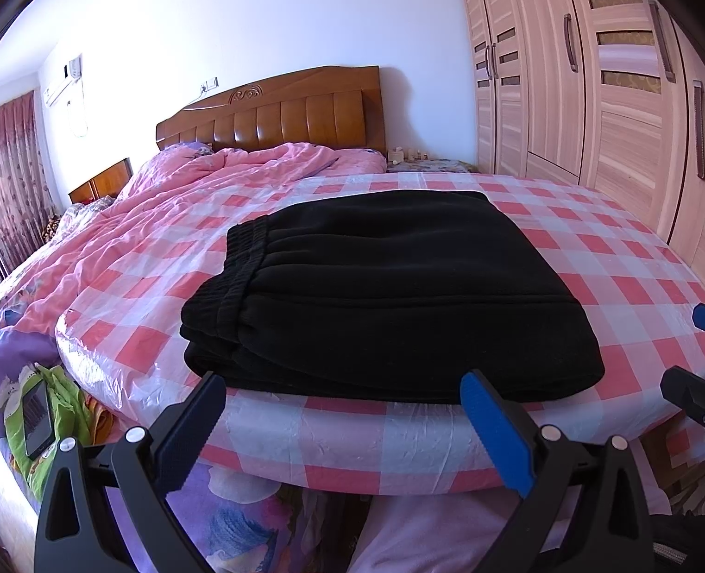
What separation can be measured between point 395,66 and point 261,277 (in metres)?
1.853

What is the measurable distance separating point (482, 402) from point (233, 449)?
0.186 metres

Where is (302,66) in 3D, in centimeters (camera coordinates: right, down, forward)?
(-31.4, -144.3, 144.1)

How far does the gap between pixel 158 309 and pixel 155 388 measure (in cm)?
12.2

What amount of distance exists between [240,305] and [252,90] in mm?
1957

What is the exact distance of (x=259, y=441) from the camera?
17.4 centimetres

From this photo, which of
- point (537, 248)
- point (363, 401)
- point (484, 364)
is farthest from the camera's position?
point (537, 248)

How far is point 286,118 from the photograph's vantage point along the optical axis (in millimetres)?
1538

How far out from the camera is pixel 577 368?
0.129m

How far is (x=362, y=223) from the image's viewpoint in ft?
0.850

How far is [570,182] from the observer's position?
667 millimetres

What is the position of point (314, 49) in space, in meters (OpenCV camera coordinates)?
(-0.228, -1.534, 1.364)

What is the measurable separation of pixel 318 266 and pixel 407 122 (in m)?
1.797

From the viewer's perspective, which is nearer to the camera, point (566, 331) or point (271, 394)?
point (566, 331)

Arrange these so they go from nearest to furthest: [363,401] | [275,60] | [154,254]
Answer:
[363,401] < [154,254] < [275,60]

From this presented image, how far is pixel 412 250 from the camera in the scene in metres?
0.219

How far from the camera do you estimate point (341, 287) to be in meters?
0.177

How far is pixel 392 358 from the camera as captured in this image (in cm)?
14.9

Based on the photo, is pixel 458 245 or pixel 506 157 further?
pixel 506 157

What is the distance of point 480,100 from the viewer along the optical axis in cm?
132.7

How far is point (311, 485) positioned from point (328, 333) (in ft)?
0.450

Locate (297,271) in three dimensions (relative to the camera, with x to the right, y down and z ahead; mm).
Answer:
(-37, -10, 191)

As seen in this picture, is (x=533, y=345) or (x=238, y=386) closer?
(x=533, y=345)
